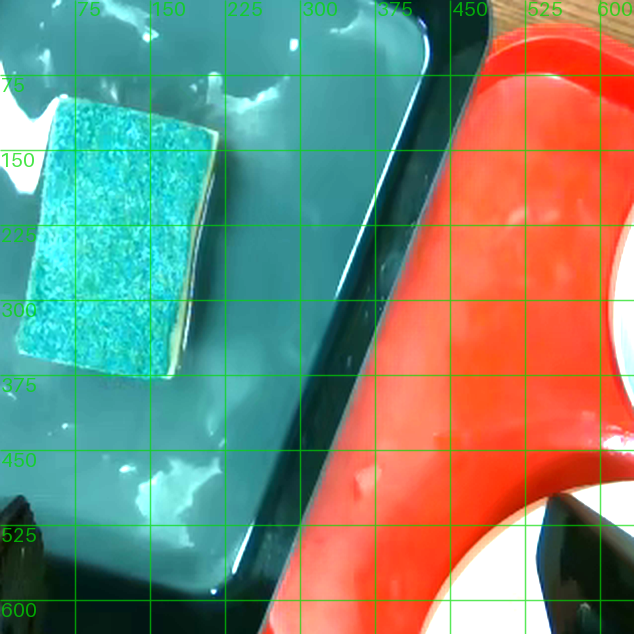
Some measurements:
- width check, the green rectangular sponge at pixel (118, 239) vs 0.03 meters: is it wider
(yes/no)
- yes
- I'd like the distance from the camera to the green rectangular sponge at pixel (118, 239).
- Relative to the camera, the green rectangular sponge at pixel (118, 239) sits at a depth of 0.218 meters.
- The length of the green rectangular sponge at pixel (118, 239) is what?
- The estimated length of the green rectangular sponge at pixel (118, 239) is 0.089 meters.
